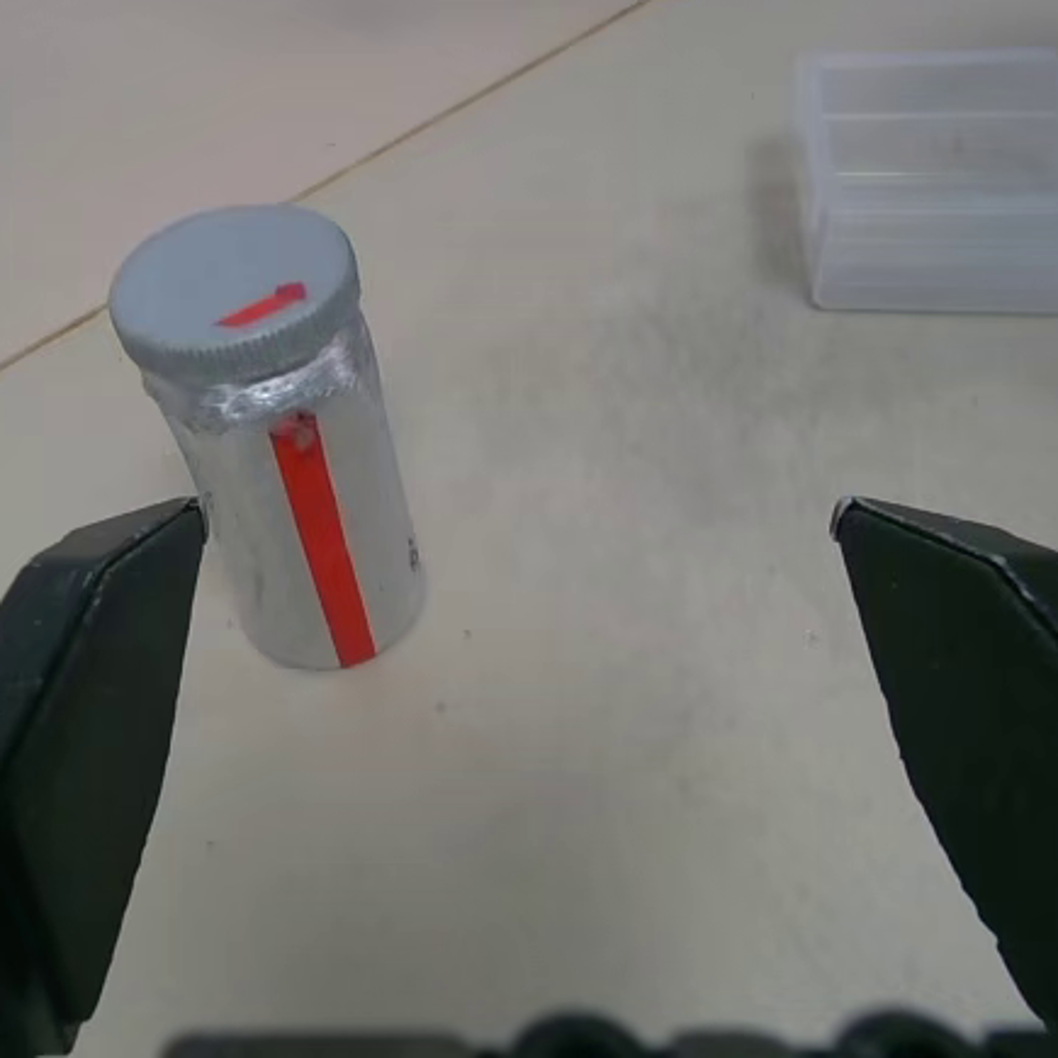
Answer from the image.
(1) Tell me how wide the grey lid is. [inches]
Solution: Approx. 1.9 inches.
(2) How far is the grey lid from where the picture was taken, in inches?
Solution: Approx. 7.3 inches.
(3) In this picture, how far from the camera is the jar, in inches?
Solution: Approx. 8.3 inches.
